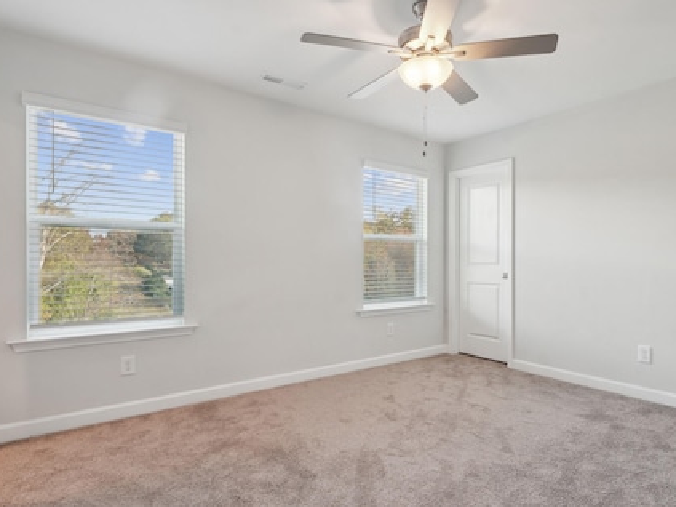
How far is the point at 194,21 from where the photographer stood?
8.35 feet

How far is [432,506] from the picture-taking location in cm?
187

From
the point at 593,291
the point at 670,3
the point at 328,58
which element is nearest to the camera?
the point at 670,3

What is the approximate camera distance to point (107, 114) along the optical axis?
303 cm

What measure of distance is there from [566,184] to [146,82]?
339 centimetres

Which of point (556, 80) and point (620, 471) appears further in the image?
point (556, 80)

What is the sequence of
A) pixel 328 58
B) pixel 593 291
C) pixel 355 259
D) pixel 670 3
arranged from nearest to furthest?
pixel 670 3 < pixel 328 58 < pixel 593 291 < pixel 355 259

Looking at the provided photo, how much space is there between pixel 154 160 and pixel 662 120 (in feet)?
12.1

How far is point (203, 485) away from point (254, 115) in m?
2.62

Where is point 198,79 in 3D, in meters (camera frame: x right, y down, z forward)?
(-1.00, -1.28, 3.33)

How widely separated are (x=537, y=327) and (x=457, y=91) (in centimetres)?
241

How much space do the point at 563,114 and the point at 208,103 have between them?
2945 mm

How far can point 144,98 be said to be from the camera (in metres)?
3.15

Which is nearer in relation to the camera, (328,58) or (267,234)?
(328,58)

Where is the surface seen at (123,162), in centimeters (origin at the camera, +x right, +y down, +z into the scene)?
(-142, -62, 313)

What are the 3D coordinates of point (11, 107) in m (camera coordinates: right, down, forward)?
(-1.88, -0.85, 2.79)

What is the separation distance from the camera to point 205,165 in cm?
338

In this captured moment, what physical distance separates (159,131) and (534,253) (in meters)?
3.26

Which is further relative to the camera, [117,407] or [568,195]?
[568,195]

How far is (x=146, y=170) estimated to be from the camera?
3201mm

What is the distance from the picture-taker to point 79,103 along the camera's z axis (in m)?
2.95

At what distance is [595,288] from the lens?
134 inches

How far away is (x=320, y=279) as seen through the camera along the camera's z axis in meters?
3.92
